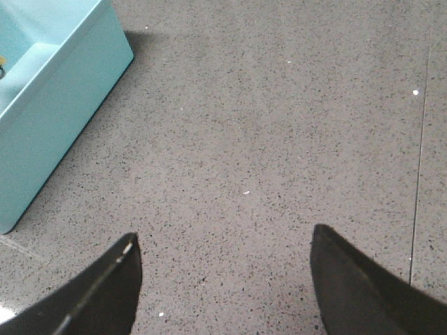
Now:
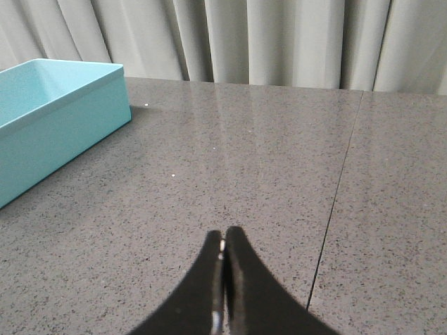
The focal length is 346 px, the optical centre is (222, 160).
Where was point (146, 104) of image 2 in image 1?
[147, 26]
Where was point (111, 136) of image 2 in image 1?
[117, 89]
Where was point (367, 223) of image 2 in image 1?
out of view
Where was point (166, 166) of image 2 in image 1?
[194, 133]
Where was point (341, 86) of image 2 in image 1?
out of view
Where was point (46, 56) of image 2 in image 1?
out of view
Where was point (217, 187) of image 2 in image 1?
[263, 163]
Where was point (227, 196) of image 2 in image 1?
[278, 176]
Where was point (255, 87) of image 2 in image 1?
out of view
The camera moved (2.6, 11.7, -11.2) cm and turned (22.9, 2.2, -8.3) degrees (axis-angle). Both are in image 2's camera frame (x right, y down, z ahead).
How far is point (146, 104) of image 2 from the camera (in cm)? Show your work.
Match in image 1: (147, 26)
Lens distortion: small
Without the rotation = (147, 26) rotated by (-22.9, -2.2, 8.3) degrees = (148, 160)
Parallax in y = 160 - 104 = 56 px
Pixels from centre = 160 - 160 = 0 px
Depth = (focal length · move down - pixels from centre · move ahead) / parallax = (346 · 11.7 - 0 · (-11.2)) / 56 = (4048.2 - 0) / 56 = 4048.2 / 56 = 72.3 cm
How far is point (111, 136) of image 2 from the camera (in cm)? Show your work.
Match in image 1: (117, 89)
Lens distortion: small
Without the rotation = (117, 89) rotated by (-22.9, -2.2, 8.3) degrees = (105, 213)
Parallax in y = 213 - 136 = 77 px
Pixels from centre = 213 - 160 = 53 px
Depth = (focal length · move down - pixels from centre · move ahead) / parallax = (346 · 11.7 - 53 · (-11.2)) / 77 = (4048.2 - (-593.6)) / 77 = 4641.8 / 77 = 60.3 cm
